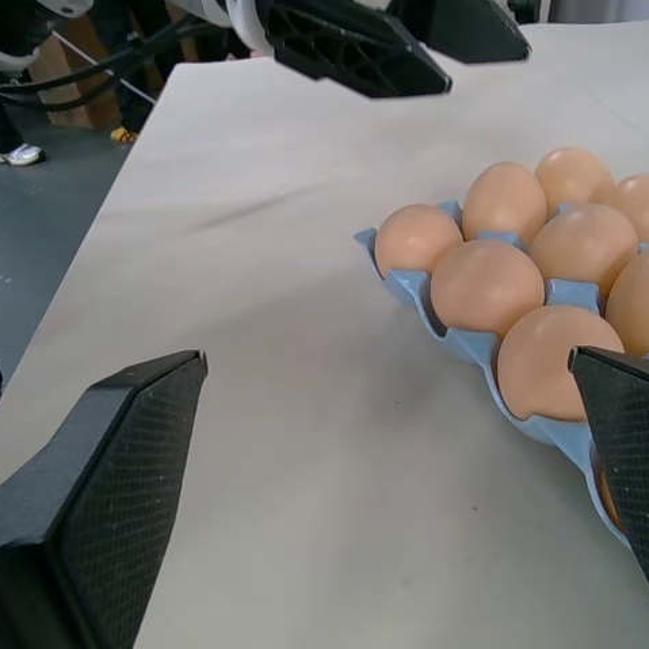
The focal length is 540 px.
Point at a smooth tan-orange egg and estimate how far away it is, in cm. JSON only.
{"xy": [585, 243], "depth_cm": 20.7}
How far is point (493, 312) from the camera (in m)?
0.187
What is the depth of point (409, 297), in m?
0.215
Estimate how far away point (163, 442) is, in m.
0.081
